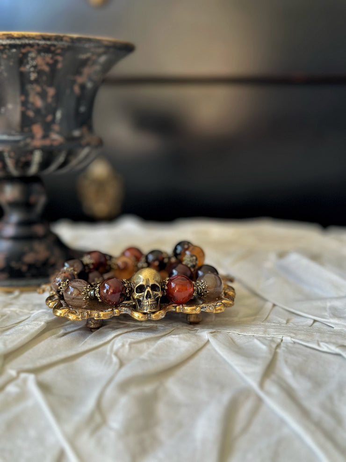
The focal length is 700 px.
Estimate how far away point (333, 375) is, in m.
0.27
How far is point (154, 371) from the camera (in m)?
0.27
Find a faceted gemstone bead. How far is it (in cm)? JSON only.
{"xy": [179, 289], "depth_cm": 29.8}
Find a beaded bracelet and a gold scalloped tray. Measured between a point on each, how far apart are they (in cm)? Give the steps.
Beaded bracelet: pixel (140, 285), depth ≈ 29.6 cm
Gold scalloped tray: pixel (130, 310), depth ≈ 29.5 cm
Difference across the image ≈ 1.1 cm
Depth difference = 29.6 − 29.5 = 0.1 cm
Total distance = √(difference across the image² + depth difference²) = √(1.1² + 0.1²) = 1.1 cm
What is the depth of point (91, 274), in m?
0.33
